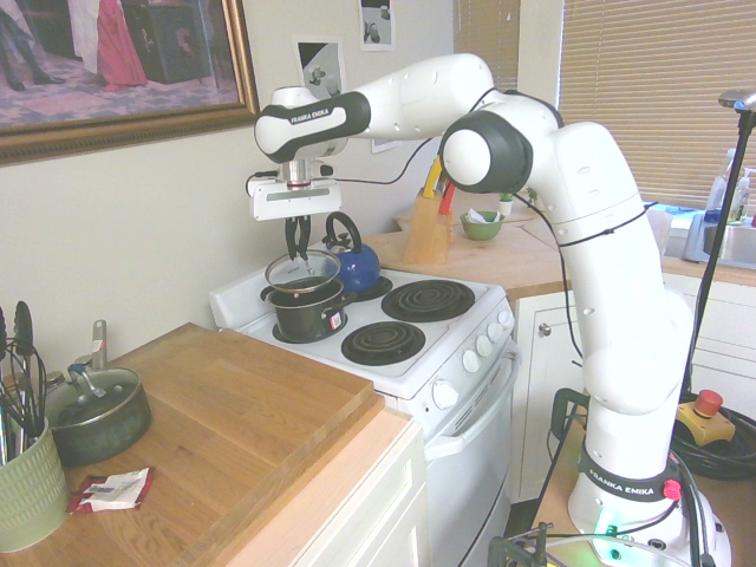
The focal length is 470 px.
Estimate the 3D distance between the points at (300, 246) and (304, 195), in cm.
11.4
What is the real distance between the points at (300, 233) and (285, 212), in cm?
6.3
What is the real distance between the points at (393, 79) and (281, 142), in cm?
22.2
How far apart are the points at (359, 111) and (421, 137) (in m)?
0.10
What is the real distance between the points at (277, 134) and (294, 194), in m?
0.20
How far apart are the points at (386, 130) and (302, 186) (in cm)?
30.6
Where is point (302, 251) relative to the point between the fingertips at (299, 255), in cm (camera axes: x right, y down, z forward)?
1.0, -1.0, -1.1
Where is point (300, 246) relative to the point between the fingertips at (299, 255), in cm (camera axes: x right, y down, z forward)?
0.5, -2.0, -1.1
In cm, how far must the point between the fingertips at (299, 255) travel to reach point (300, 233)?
5.5
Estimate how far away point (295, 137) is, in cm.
78.2
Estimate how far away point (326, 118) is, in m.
0.74
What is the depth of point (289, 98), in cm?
89.8
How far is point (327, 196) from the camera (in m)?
1.02
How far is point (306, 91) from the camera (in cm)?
90.8
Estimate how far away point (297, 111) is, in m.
0.77
